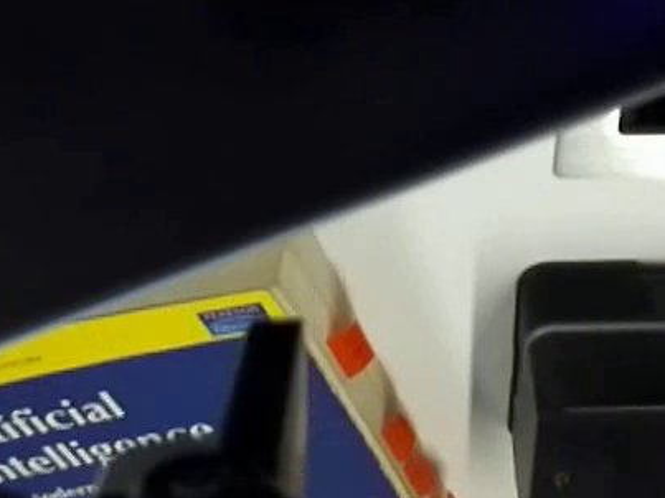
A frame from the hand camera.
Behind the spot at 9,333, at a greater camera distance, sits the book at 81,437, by 12.0 inches.
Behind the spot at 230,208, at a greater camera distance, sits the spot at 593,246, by 11.7 inches.
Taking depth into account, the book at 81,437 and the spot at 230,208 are 13.4 inches apart.
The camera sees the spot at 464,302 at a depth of 19.7 inches.
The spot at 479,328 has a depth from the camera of 20.2 inches.
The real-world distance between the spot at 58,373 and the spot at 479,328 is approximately 6.8 inches.
